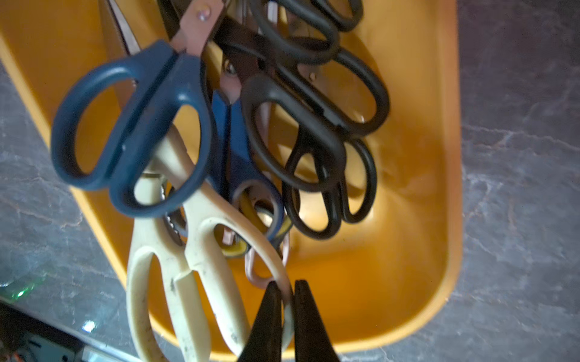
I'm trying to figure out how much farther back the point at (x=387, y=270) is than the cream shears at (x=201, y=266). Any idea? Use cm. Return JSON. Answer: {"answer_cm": 3}
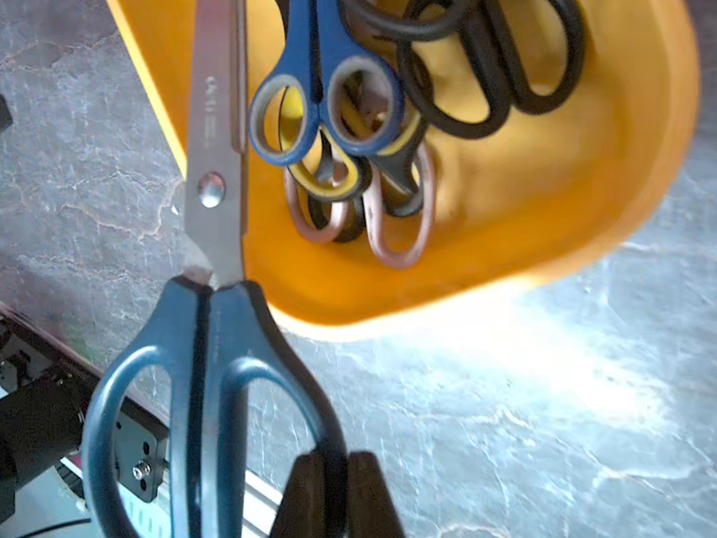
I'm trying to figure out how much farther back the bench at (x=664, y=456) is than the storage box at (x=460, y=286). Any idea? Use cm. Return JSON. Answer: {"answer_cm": 5}
